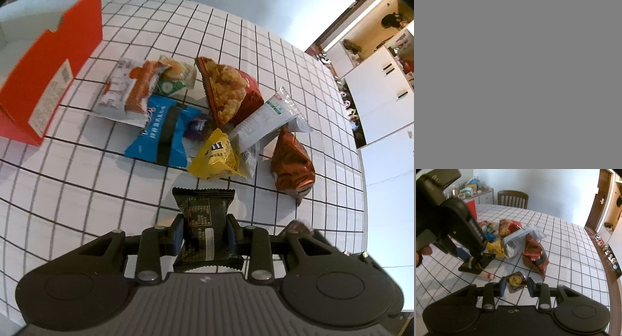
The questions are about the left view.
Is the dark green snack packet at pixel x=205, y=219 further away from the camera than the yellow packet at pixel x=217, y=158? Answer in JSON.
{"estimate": false}
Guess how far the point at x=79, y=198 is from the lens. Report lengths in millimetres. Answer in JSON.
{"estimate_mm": 170}
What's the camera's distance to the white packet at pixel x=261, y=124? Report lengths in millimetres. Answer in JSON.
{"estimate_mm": 200}
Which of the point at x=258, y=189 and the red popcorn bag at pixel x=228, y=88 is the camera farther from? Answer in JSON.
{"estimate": "point at x=258, y=189"}
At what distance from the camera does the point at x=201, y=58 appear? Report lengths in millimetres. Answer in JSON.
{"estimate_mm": 212}
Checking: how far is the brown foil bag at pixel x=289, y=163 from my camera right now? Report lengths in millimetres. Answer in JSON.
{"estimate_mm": 210}
